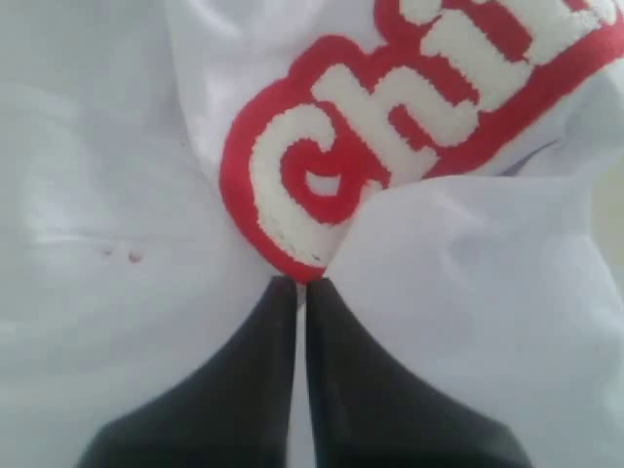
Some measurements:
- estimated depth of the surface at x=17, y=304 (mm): 168
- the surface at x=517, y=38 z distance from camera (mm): 173
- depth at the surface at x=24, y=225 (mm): 174
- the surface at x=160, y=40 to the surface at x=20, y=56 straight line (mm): 50
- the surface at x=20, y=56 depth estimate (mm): 177
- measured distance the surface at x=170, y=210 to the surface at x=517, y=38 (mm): 144
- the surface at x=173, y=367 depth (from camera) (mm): 190
